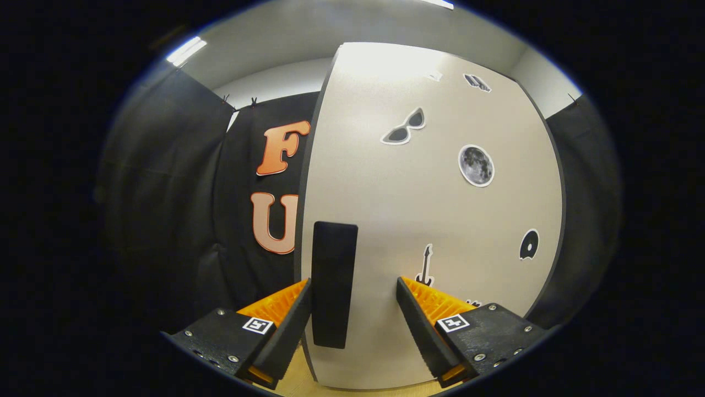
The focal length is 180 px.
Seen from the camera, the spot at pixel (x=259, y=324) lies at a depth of 6.1 centimeters.
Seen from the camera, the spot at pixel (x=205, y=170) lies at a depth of 69.9 centimeters.
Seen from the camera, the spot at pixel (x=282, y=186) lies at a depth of 75.7 centimeters.
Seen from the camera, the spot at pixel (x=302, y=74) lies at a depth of 86.2 centimeters.
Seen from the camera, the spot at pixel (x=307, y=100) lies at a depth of 78.6 centimeters.
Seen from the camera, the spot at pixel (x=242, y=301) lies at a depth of 73.3 centimeters.
